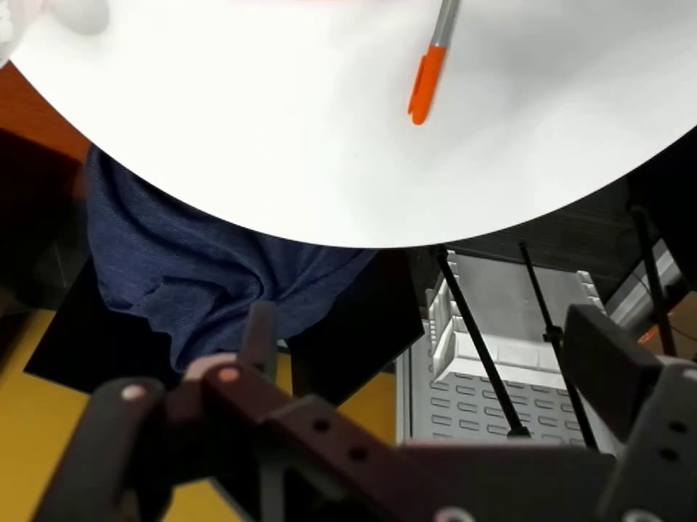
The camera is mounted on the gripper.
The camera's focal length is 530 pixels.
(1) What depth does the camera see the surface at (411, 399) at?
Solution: Approximately 1.093 m.
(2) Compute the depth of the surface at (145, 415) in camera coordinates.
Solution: Approximately 0.099 m.
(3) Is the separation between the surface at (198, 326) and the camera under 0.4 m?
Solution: No.
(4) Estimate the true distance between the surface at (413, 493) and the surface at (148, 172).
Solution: Approximately 0.447 m.
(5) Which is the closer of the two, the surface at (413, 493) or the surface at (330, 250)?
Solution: The surface at (413, 493).
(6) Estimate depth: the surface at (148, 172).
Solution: Approximately 0.465 m.
